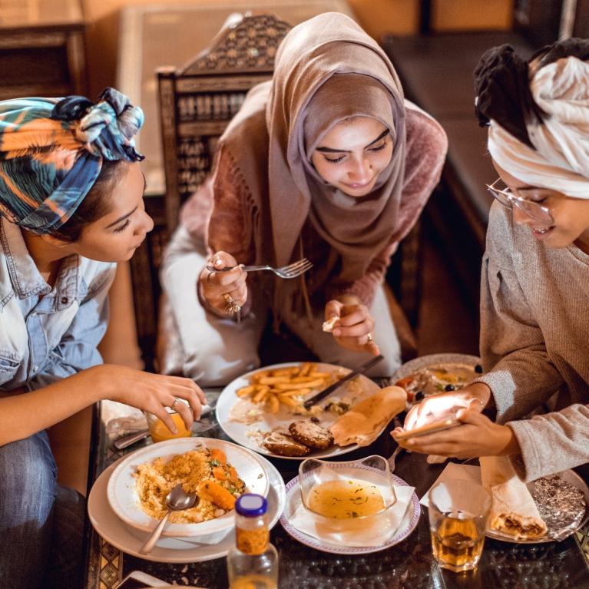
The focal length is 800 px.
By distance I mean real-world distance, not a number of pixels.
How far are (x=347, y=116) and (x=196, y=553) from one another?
1.02 metres

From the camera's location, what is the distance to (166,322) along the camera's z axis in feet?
8.19

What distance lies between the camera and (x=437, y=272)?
12.7 ft

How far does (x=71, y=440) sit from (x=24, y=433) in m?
1.23

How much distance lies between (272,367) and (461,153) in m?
1.68

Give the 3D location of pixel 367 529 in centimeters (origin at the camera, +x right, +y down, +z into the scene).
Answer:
(12, 39, 134)

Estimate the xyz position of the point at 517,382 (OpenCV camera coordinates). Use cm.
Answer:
(45, 18, 162)

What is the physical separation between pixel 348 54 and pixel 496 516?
112 cm

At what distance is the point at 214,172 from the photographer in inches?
89.1

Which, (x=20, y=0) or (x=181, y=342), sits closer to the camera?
(x=181, y=342)

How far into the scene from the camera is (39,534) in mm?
1495

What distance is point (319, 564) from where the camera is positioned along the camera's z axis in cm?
131

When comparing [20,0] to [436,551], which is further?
[20,0]

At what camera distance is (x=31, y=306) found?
1685mm

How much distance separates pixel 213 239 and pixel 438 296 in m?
1.66

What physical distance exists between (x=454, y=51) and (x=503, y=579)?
11.9ft

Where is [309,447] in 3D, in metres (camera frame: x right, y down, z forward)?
(0.03, 0.30, 1.58)

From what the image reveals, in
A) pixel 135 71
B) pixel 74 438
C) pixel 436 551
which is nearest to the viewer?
pixel 436 551

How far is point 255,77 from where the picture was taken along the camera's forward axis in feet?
8.88

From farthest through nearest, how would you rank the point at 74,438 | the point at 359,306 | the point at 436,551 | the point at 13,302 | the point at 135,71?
the point at 135,71, the point at 74,438, the point at 359,306, the point at 13,302, the point at 436,551

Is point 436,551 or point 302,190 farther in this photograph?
point 302,190

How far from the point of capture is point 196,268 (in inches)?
99.9

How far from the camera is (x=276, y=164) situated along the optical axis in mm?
2064
